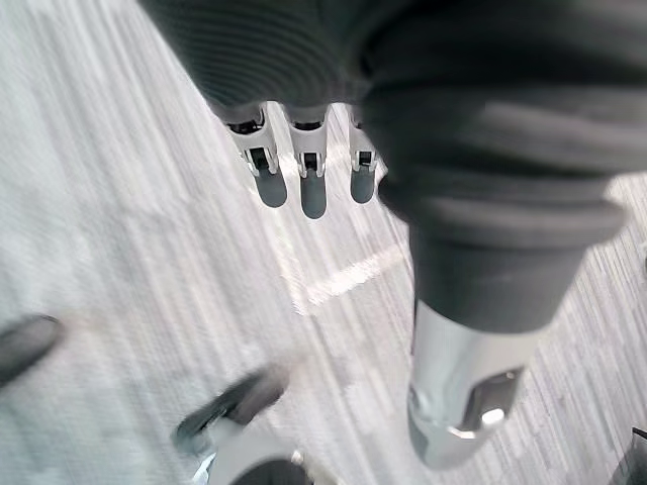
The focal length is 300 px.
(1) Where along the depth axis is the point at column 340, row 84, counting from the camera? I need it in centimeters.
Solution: Looks like 6.5 cm.
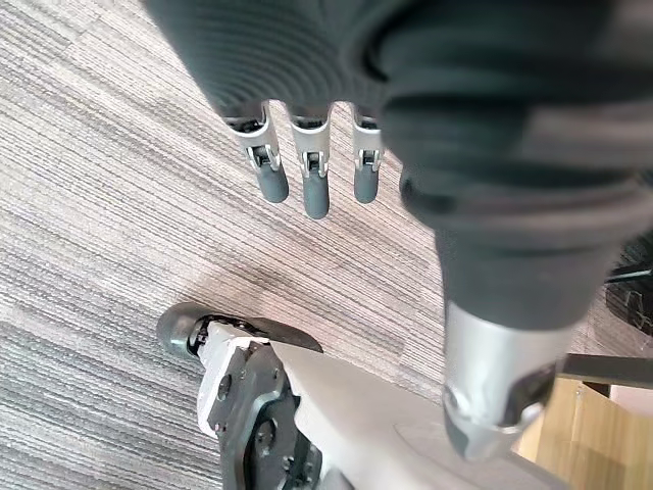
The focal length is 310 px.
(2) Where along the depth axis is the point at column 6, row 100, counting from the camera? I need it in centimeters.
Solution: Looks like 34.7 cm.
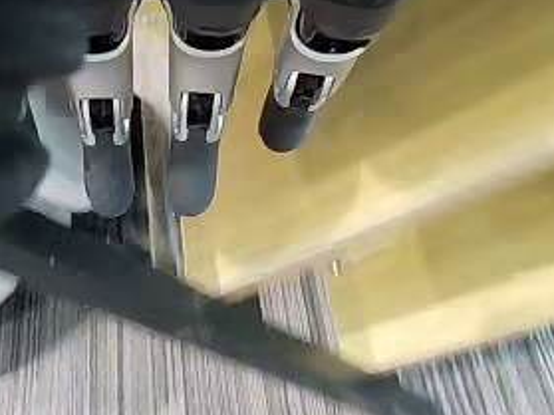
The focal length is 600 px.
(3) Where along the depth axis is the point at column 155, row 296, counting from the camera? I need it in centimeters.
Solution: Looks like 28.2 cm.
